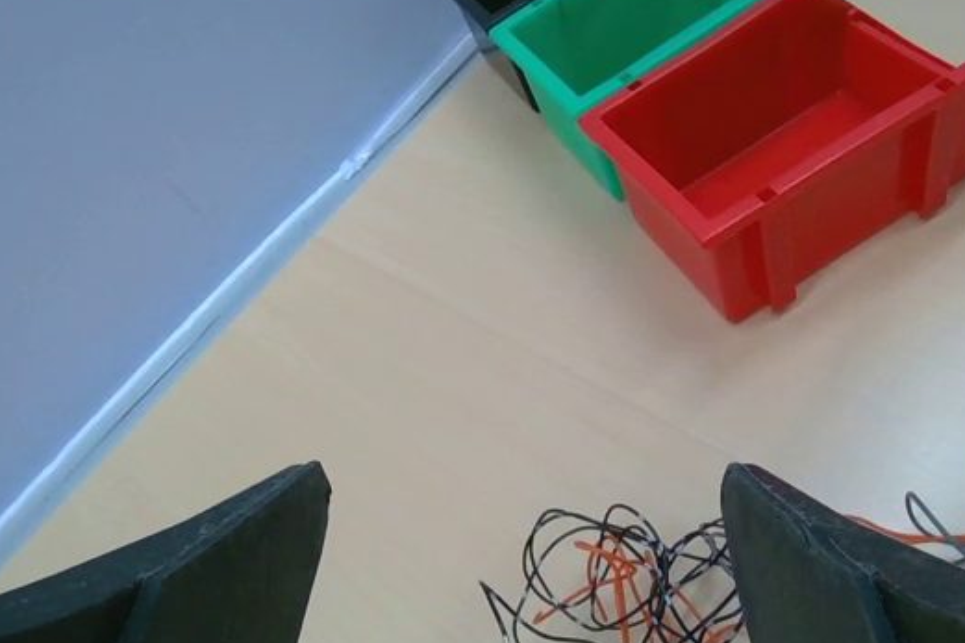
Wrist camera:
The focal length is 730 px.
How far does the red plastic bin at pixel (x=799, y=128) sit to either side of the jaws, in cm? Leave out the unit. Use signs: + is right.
+15.2
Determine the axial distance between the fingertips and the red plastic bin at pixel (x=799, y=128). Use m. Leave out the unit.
0.307
